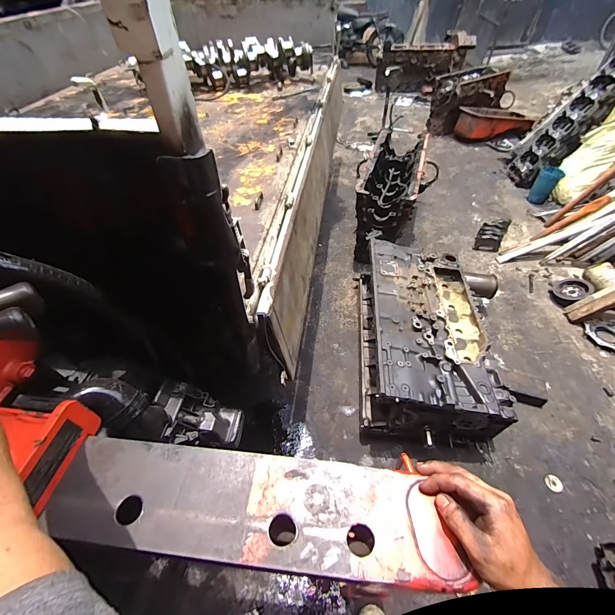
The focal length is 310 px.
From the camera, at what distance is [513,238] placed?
226.5 centimetres

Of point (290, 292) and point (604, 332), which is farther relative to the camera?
point (604, 332)

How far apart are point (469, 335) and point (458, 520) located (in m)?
1.216

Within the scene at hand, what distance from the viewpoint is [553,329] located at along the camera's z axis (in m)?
1.737

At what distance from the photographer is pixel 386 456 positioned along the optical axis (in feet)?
4.384

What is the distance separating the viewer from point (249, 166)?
1.309 meters

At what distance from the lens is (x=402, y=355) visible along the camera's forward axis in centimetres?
122.4

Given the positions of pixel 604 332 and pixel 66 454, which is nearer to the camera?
pixel 66 454

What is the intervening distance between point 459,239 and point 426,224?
0.284 m

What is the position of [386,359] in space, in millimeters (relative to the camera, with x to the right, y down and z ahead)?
(307, 202, 1201)

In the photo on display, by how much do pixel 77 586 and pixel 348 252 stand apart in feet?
7.217

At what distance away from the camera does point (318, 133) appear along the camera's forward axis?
1742 mm

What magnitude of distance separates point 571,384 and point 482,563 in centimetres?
165.9

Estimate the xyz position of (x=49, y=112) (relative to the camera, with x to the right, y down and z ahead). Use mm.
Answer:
(-1519, -1145, 1818)

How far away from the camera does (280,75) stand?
6.940 ft

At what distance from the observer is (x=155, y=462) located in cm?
40.6

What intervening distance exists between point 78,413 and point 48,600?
0.336 metres

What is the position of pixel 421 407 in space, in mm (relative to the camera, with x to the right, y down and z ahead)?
(414, 362, 1124)

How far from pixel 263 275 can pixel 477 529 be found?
2.460 feet

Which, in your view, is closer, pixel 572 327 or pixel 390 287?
pixel 390 287

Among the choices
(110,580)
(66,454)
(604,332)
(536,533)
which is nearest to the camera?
(66,454)

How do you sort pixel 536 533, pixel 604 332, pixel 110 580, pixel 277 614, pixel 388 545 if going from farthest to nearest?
1. pixel 604 332
2. pixel 536 533
3. pixel 277 614
4. pixel 110 580
5. pixel 388 545

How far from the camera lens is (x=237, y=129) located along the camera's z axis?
1584 mm
